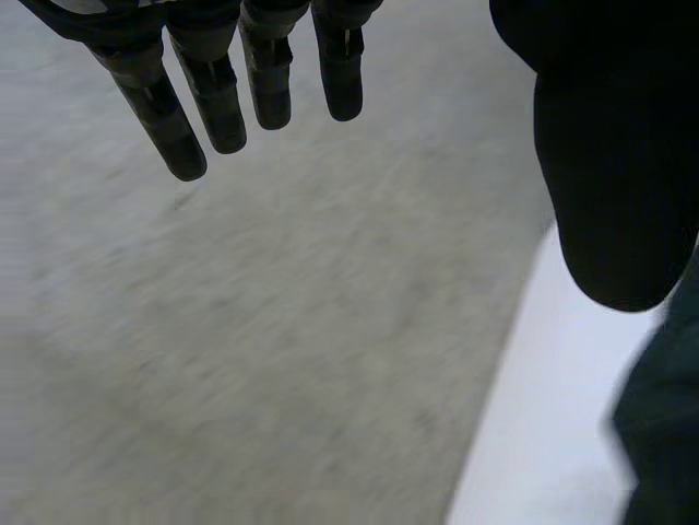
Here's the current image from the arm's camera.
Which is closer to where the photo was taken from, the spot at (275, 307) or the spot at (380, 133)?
The spot at (275, 307).

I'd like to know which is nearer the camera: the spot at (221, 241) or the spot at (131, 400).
The spot at (131, 400).

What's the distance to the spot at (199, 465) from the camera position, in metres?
0.503 meters.

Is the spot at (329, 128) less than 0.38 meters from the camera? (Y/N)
N.

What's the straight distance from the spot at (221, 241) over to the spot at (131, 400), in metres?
0.260 meters.

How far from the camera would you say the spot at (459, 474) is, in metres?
0.553 meters.

